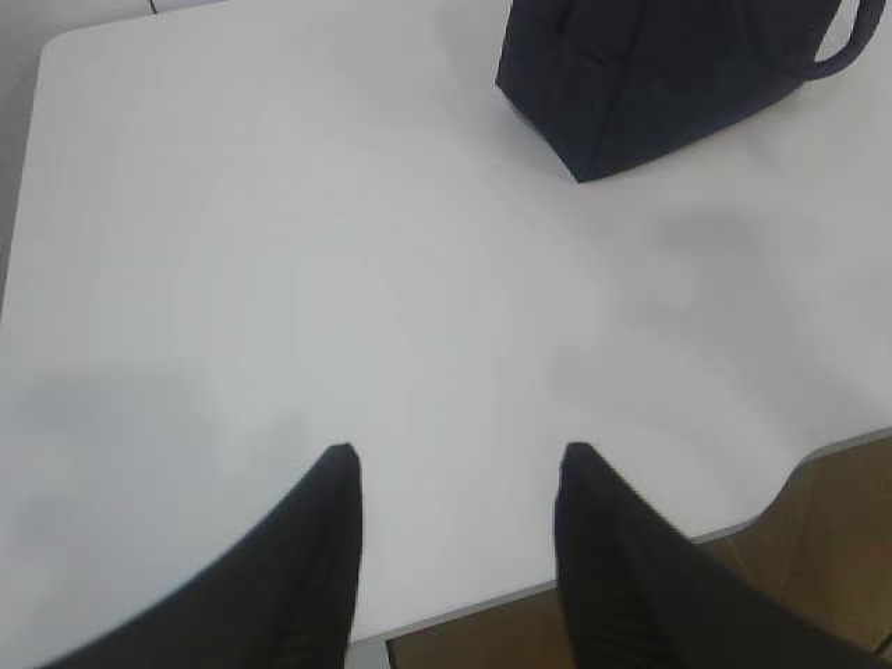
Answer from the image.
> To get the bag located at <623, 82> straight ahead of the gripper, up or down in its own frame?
Up
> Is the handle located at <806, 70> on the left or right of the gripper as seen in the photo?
Right
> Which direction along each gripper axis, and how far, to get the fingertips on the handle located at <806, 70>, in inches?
Right: 8.0 in, up: 2.5 in, forward: 12.9 in
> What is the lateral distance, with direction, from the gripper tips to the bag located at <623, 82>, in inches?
Right: 4.3 in
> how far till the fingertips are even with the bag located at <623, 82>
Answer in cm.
37.3 cm
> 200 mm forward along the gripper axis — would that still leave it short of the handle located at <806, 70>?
Yes
